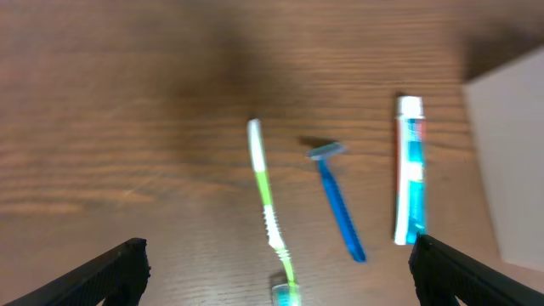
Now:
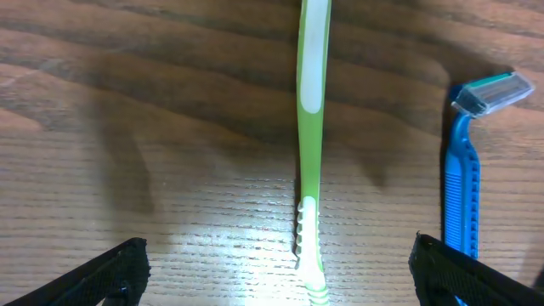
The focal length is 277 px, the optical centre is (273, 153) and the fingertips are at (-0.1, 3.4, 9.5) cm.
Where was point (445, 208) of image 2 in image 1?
[331, 204]
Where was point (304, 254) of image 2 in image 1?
[270, 233]
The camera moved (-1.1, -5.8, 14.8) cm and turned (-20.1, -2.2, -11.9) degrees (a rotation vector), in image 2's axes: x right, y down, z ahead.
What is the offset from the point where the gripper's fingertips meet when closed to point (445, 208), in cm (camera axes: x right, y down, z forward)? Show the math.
In image 1: (331, 204)
Lens distortion: small
With the camera's turn undone = (331, 204) rotated by (20.1, 2.2, 11.9) degrees = (340, 119)
Disparity in x = 340 − 445 = -105 px
Pixels from centre = 340 − 273 = 67 px
Depth = (focal length × move right − pixels from centre × move ahead) ÷ disparity = (277 × (-1.1) − 67 × 14.8) ÷ (-105) = (-304.7 − 991.6) ÷ (-105) = -1296.3 ÷ (-105) = 12.3 cm
Right of the camera = (x − centre x) × depth ÷ focal length = (445 − 273) × 12.3 ÷ 277 = 7.6 cm
Down from the camera = (y − centre y) × depth ÷ focal length = (208 − 153) × 12.3 ÷ 277 = 2.4 cm
From the fingertips = (right, down, depth) − fingertips = (7.6, 2.4, 12.3) − (-0.1, 3.4, 9.5) = (7.7, -1.0, 2.8) cm
Would closing now pinch that exact spot? no
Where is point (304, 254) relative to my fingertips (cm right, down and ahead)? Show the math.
In image 1: (270, 233)
Lens distortion: small
With the camera's turn undone = (270, 233) rotated by (20.1, 2.2, 11.9) degrees = (275, 133)
Disparity in y = 133 − 254 = -121 px
Pixels from centre = 133 − 153 = -20 px
Depth = (focal length × move down − pixels from centre × move ahead) ÷ disparity = (277 × (-5.8) − (-20) × 14.8) ÷ (-121) = (-1606.6 − (-296)) ÷ (-121) = -1310.6 ÷ (-121) = 10.8 cm
Right of the camera = (x − centre x) × depth ÷ focal length = (304 − 273) × 10.8 ÷ 277 = 1.2 cm
Down from the camera = (y − centre y) × depth ÷ focal length = (254 − 153) × 10.8 ÷ 277 = 3.9 cm
From the fingertips = (right, down, depth) − fingertips = (1.2, 3.9, 10.8) − (-0.1, 3.4, 9.5) = (1.3, 0.5, 1.3) cm
Would closing now pinch that exact spot? maybe
